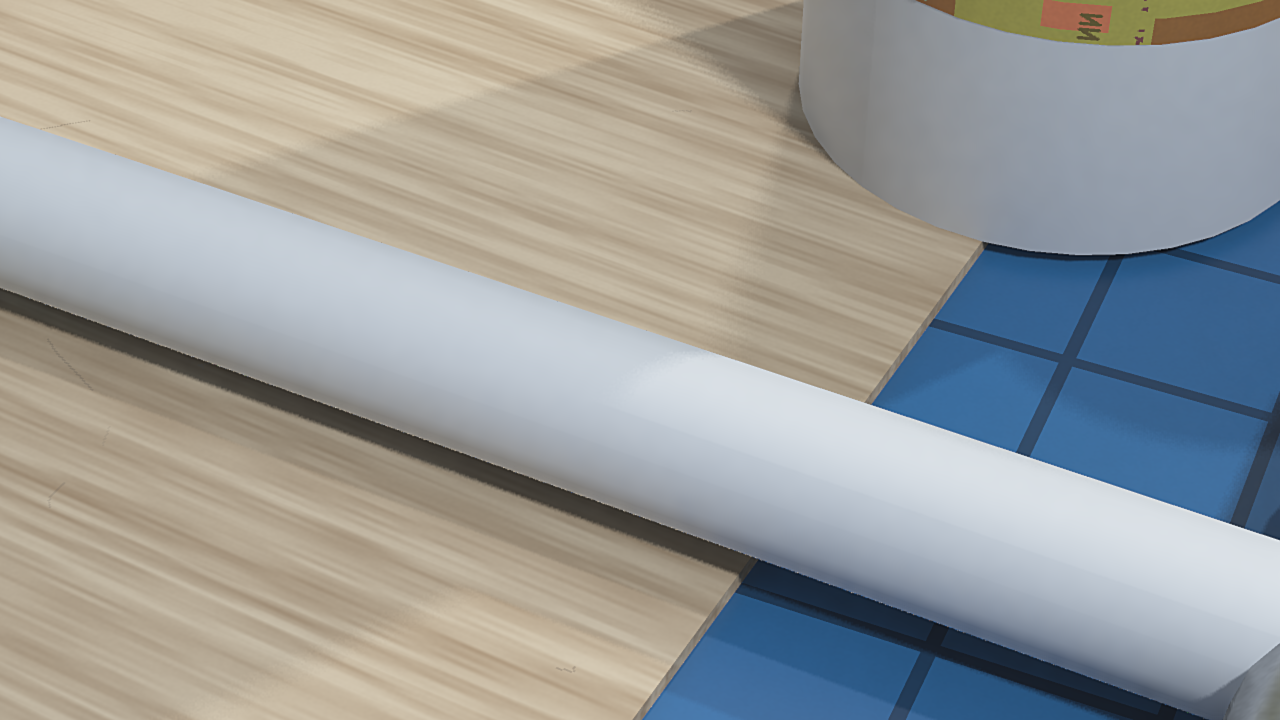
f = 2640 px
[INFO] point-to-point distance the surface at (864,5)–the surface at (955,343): 0.054 m
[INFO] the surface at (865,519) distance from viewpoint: 0.344 m
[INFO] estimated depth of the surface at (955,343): 0.405 m
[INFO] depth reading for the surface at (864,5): 0.410 m
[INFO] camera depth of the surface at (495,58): 0.456 m
